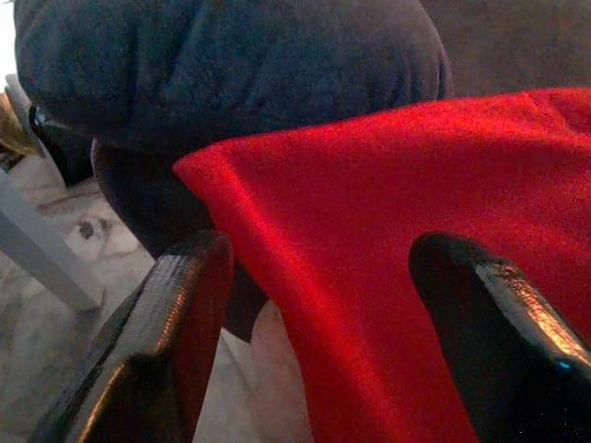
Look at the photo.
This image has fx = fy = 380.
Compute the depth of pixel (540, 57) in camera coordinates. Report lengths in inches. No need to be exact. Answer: Looks like 13 inches.
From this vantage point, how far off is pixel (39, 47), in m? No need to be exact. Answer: Looks like 0.17 metres.
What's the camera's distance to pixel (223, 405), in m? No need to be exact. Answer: Its depth is about 0.59 metres.
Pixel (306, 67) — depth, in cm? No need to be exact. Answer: 18 centimetres or so.
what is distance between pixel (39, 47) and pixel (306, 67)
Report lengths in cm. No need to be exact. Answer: Roughly 12 centimetres in a straight line.
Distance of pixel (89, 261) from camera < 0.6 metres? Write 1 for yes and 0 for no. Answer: 0
